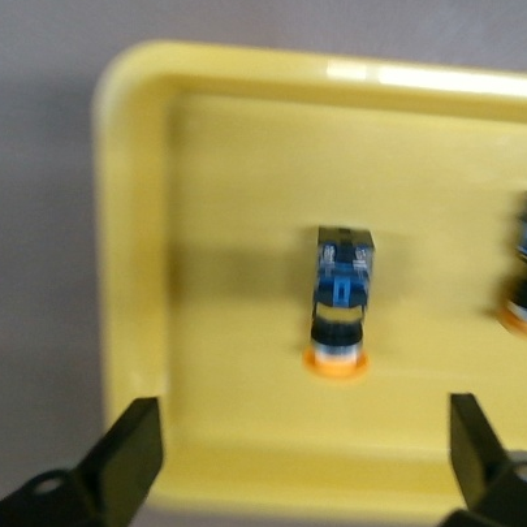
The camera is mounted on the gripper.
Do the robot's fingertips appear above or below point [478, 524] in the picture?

Above.

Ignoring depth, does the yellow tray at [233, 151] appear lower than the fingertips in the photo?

No.

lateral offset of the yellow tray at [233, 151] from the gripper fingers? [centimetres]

Left 4.5 centimetres.

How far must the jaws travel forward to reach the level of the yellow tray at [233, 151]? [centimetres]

12.2 centimetres.

